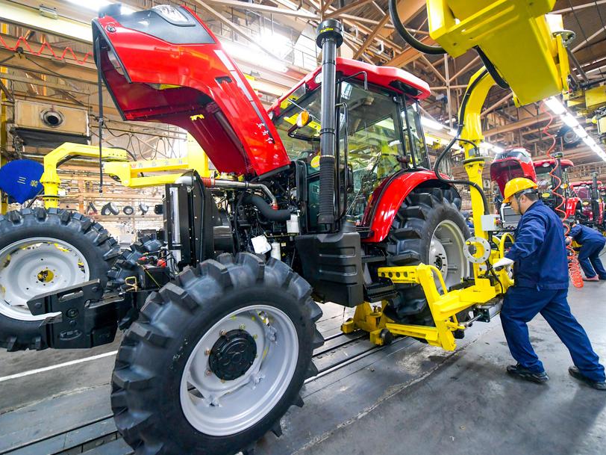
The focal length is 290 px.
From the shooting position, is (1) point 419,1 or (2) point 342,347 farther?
(1) point 419,1

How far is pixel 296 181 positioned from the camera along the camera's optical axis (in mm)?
2425

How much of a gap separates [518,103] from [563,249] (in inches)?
50.7

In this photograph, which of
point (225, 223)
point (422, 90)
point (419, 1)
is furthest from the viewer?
point (419, 1)

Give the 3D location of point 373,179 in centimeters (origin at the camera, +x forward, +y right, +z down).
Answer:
(292, 72, -49)

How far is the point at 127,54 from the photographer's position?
1.77 m

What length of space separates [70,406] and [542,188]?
10127 mm

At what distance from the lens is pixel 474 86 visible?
2604mm

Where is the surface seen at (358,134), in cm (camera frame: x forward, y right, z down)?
(277, 54, -89)

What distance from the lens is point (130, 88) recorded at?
7.40ft

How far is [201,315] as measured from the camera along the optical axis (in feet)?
4.48

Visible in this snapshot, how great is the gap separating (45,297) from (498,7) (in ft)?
9.44

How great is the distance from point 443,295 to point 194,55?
8.84 feet

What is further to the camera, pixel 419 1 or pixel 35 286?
pixel 419 1

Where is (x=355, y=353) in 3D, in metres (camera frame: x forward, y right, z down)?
(2.96, 0.54, 1.30)

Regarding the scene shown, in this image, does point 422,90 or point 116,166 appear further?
point 116,166

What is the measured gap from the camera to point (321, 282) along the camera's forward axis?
2.22 metres

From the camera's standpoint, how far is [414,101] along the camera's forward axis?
300 cm

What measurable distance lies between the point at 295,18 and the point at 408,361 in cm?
626

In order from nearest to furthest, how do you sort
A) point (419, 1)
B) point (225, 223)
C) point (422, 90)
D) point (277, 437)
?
1. point (277, 437)
2. point (225, 223)
3. point (422, 90)
4. point (419, 1)

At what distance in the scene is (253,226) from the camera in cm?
247

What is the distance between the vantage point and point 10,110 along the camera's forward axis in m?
5.82

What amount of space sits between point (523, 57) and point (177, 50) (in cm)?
218
